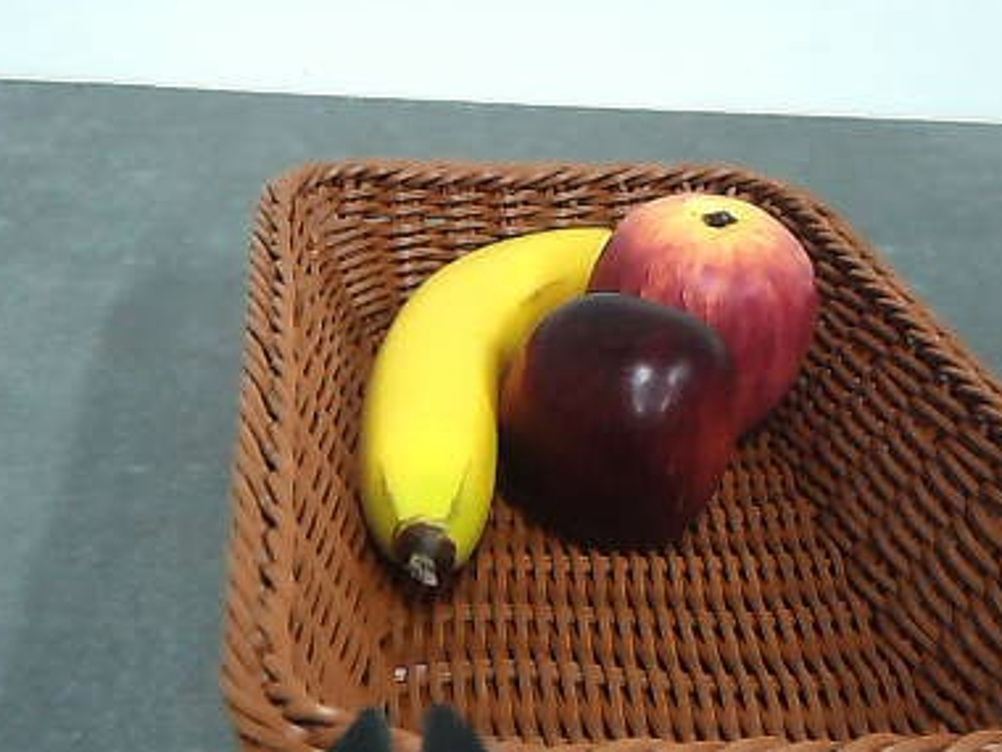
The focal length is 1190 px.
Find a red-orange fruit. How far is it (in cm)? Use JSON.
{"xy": [718, 283], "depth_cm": 33.9}
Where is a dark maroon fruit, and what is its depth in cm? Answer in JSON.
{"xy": [618, 418], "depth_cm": 30.0}
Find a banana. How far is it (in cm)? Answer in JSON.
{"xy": [446, 386], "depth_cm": 32.1}
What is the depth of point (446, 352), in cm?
33.6
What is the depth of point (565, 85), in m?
0.711
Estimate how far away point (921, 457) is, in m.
0.314
